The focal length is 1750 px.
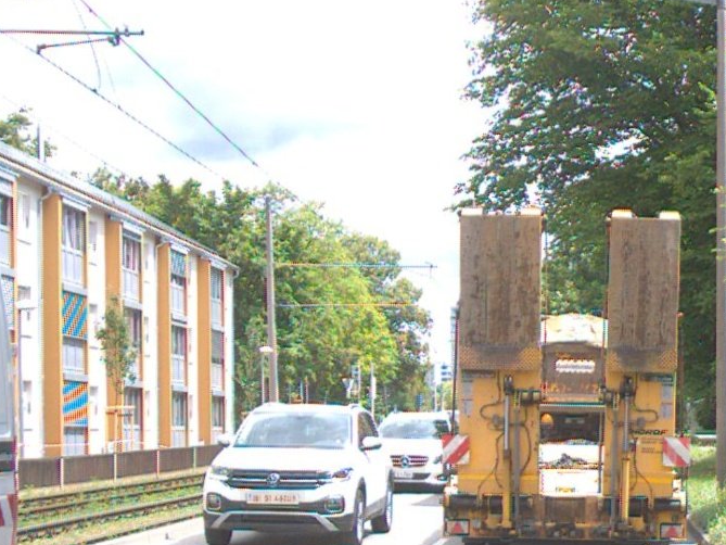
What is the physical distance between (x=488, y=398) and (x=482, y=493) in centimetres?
91

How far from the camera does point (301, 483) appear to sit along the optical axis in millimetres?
19414

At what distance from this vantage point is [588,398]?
28.3 meters

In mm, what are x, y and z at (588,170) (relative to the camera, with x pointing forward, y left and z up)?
(41368, -5322, 2298)

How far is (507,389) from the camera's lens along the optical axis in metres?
17.5

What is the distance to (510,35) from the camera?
131 feet

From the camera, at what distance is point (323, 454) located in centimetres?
1995

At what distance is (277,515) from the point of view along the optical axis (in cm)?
1941

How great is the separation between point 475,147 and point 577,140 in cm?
424

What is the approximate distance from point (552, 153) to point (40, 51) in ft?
75.3

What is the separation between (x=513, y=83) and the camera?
43754 millimetres

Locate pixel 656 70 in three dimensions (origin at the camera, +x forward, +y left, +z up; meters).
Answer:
(37.67, -6.30, 4.17)

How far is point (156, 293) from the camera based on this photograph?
68.4 meters

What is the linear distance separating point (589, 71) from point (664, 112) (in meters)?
3.99

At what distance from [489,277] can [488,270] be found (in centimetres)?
6

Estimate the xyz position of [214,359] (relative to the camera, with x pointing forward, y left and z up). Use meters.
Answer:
(75.96, 6.29, -3.58)

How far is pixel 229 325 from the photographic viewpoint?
81.0m
